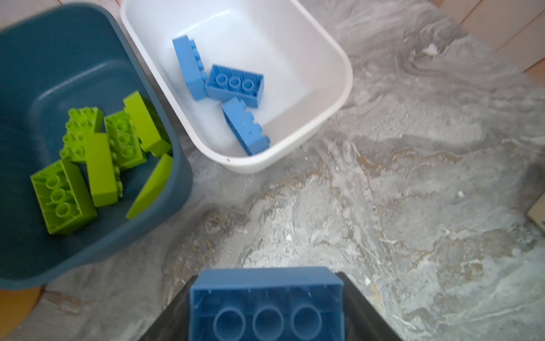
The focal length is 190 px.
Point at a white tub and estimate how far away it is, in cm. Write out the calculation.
Position in the image: (348, 76)
Opposite edges: (168, 100), (311, 14)
Apparent size = sqrt((311 - 168)^2 + (100 - 14)^2) = 167 px
Real size ≈ 15.6 cm
Distance from the camera = focal length * real size / apparent size = 190 * 15.6 / 167 = 17.7 cm
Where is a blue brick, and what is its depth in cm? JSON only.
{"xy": [266, 307], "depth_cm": 7.9}
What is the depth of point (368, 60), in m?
0.26
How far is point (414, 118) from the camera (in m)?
0.24
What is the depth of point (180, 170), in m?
0.15
